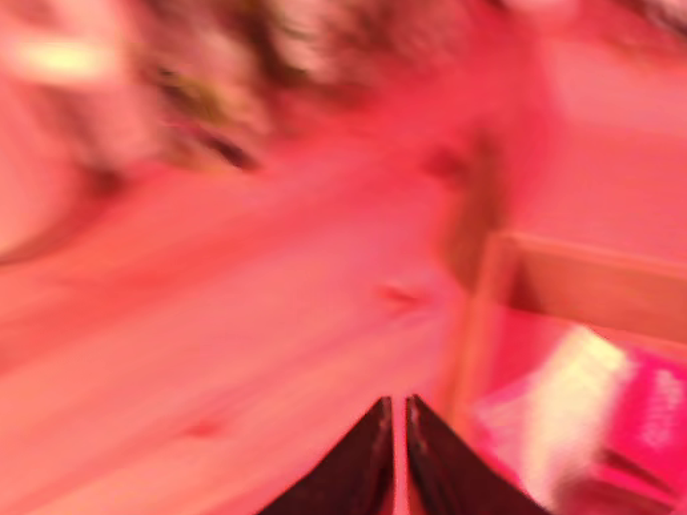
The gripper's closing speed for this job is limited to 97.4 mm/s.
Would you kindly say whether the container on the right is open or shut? Open
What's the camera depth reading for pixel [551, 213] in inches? roughly 17.5 inches
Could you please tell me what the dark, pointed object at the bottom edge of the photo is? The gripper's fingers
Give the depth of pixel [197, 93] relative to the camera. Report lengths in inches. roughly 19.5 inches
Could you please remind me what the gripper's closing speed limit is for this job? The gripper's closing speed limit is 97.4 mm/s.
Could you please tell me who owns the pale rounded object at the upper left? I'm sorry, but the photo can't show who owns it.
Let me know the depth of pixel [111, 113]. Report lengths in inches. roughly 18.9 inches
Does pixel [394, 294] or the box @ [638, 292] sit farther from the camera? pixel [394, 294]
